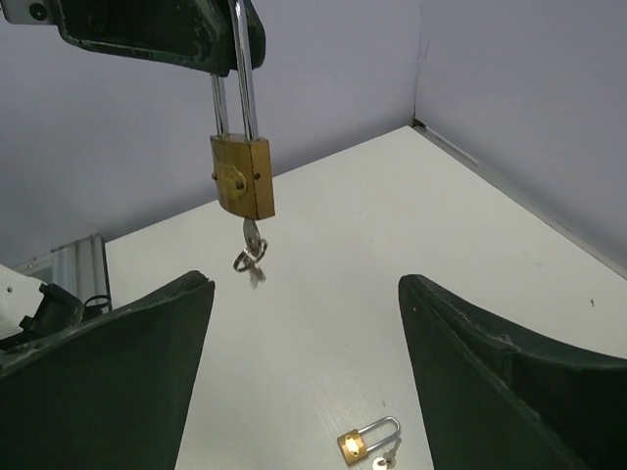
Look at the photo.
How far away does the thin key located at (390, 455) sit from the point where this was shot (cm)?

Roughly 42.5 centimetres.

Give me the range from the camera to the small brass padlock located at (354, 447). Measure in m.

I'd say 0.428 metres.

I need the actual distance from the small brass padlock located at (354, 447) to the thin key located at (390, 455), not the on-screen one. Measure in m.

0.041 metres

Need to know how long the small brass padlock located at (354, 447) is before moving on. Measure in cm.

It measures roughly 7.4 centimetres.

